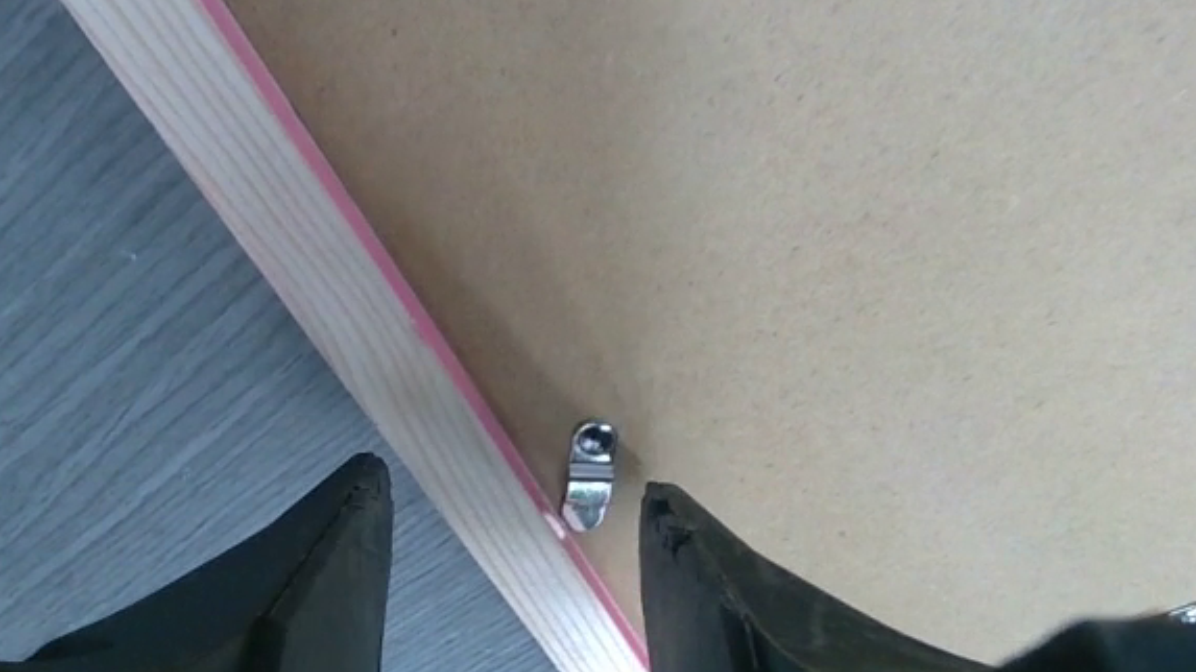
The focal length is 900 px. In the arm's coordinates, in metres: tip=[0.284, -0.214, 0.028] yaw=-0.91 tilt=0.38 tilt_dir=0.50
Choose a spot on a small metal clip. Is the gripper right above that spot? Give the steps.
Small metal clip: at (593, 435)
Spot straight below the gripper: (517, 494)
Gap right in the picture ≈ 0.013 m
Gap up in the picture ≈ 0.007 m
Picture right, in the arm's axes = (cos(yaw), sin(yaw)) = (cos(-0.91), sin(-0.91)) = (0.614, -0.790)
Picture up, in the arm's axes = (-sin(yaw), cos(yaw)) = (0.790, 0.614)
Move = gap right · picture right + gap up · picture up = 0.013 · (0.614, -0.790) + 0.007 · (0.790, 0.614) = (0.014, -0.006) m
New position = tip + move = (0.284, -0.214) + (0.014, -0.006) = (0.298, -0.220) m
Distance to move = √(0.014² + (-0.006)²) = 0.015 m
Lined up (within 0.02 m)? 0.015 < 0.02, so yes
